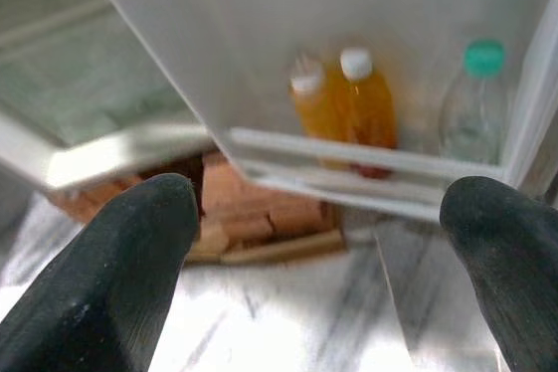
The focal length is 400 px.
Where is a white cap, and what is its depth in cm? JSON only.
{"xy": [356, 62], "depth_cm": 39.6}
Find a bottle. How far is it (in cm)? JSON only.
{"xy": [475, 106], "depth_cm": 40.7}
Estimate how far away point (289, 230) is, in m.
0.819
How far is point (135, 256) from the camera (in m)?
0.069
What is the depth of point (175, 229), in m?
0.089
